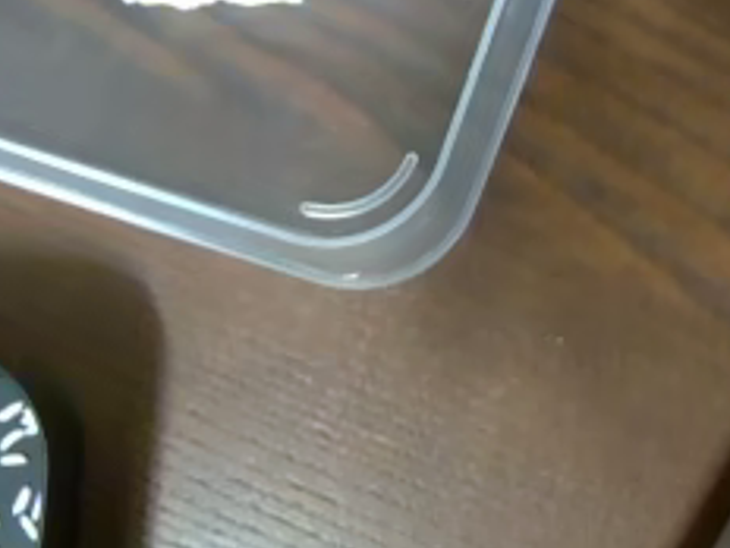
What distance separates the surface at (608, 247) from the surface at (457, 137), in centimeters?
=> Just about 4.7 centimeters.
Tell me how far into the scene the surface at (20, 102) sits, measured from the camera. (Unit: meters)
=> The camera is 0.268 meters from the surface at (20, 102).
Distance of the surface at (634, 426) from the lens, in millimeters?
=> Estimated at 251 millimeters.
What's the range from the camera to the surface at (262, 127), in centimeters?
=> Estimated at 26.3 centimeters.
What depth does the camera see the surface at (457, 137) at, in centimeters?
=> Close to 25.9 centimeters.
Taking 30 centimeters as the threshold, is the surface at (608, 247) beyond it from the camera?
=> no
